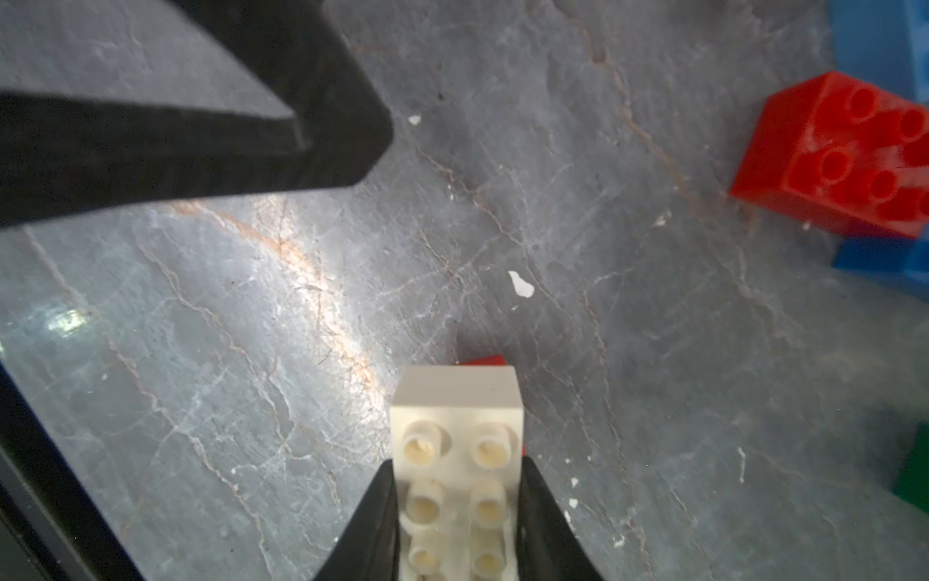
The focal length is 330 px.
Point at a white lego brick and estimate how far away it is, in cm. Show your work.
Pixel: (456, 408)
Endpoints: (394, 473), (520, 473)
Span in pixels = 520 - 394 = 126 px
True span ≈ 3.1 cm
Distance from the camera = focal length · true span / span in pixels = 330 · 3.1 / 126 = 8.1 cm
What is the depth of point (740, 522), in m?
0.14
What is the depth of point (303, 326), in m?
0.12
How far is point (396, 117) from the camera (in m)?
0.11
